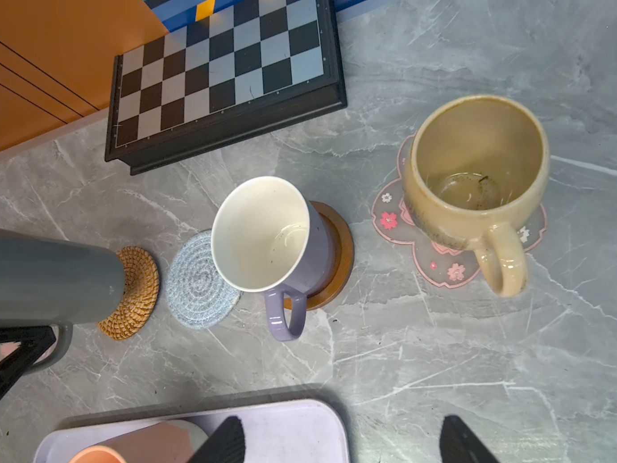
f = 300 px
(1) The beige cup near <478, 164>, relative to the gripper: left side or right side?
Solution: right
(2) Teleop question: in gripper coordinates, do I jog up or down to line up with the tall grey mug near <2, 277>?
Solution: down
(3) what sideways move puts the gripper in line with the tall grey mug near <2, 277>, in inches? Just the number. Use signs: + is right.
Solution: -10
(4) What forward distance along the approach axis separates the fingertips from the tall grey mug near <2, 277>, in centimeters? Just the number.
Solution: 14
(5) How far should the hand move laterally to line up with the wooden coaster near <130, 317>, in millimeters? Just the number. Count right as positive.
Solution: -251
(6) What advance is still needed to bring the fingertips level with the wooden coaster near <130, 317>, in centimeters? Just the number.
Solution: 24
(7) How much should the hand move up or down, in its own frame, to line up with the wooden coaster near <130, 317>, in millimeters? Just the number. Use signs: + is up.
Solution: -134
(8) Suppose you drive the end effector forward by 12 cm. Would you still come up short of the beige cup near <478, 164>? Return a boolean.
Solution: True
